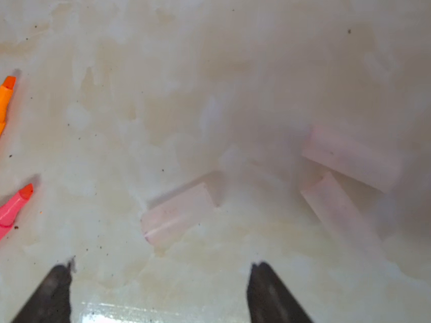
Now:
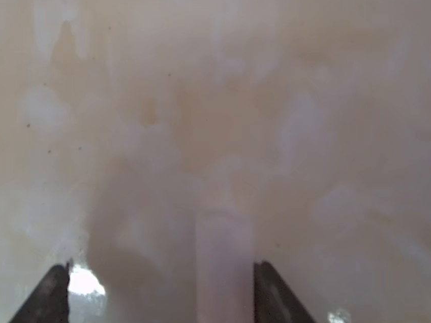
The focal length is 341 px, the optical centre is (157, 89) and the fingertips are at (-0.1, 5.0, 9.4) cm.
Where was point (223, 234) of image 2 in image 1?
[172, 179]
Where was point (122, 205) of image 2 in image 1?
[117, 166]
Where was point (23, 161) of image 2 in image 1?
[65, 145]
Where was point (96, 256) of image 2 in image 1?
[104, 196]
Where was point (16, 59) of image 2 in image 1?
[62, 88]
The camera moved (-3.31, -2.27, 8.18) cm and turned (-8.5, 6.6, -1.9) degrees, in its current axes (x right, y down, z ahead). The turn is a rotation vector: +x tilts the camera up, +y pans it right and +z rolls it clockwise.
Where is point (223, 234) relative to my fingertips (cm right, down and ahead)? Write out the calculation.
Same point in image 1: (172, 179)
Lens distortion: small
With the camera's turn undone = (172, 179) rotated by (8.5, -6.6, 1.9) degrees = (131, 126)
Disparity in y = 126 - 234 = -108 px
Pixels from centre = 126 - 89 = 37 px
Depth = (focal length * move down - pixels from centre * move ahead) / disparity = (341 * (-2.27) - 37 * 8.18) / (-108) = (-774.07 - 302.66) / (-108) = -1076.73 / (-108) = 10.0 cm
Right of the camera ≈ 1.9 cm
Down from the camera ≈ 4.0 cm
Offset = (right, down, depth) - fingertips = (1.9, 4.0, 10.0) - (-0.1, 5.0, 9.4) = (2.0, -1.0, 0.6) cm
Between the fingers? maybe
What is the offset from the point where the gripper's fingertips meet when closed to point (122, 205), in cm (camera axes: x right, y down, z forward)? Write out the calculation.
Same point in image 1: (117, 166)
Lens distortion: small
With the camera's turn undone = (117, 166) rotated by (8.5, -6.6, 1.9) degrees = (76, 113)
Disparity in y = 113 - 205 = -92 px
Pixels from centre = 113 - 89 = 24 px
Depth = (focal length * move down - pixels from centre * move ahead) / disparity = (341 * (-2.27) - 24 * 8.18) / (-92) = (-774.07 - 196.32) / (-92) = -970.39 / (-92) = 10.5 cm
Right of the camera ≈ -1.1 cm
Down from the camera ≈ 3.3 cm
Offset = (right, down, depth) - fingertips = (-1.1, 3.3, 10.5) - (-0.1, 5.0, 9.4) = (-1.0, -1.7, 1.1) cm
Between the fingers? no
